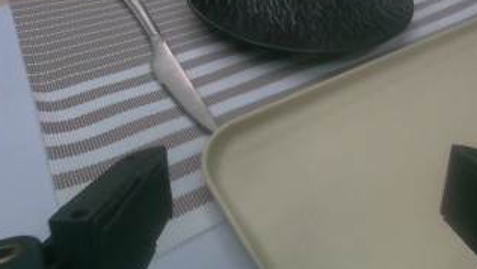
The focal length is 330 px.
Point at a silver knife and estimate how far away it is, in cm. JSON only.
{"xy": [166, 68], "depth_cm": 24.7}
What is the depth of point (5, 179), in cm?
18.2
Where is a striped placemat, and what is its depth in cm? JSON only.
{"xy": [109, 112], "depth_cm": 21.9}
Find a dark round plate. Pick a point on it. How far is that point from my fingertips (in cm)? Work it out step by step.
Where the fingertips would meet: pixel (302, 162), depth ≈ 11.4 cm
Dark round plate: pixel (293, 5), depth ≈ 30.7 cm
Forward = object depth - fingertip depth = 30.7 - 11.4 = 19.3 cm
Right of the fingertips ≈ 0.8 cm
Down from the fingertips ≈ -13.5 cm
Total distance = √(forward² + right² + down²) = √(19.3² + 0.8² + (-13.5)²) = 23.6 cm
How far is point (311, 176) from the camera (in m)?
0.20
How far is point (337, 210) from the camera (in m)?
0.18
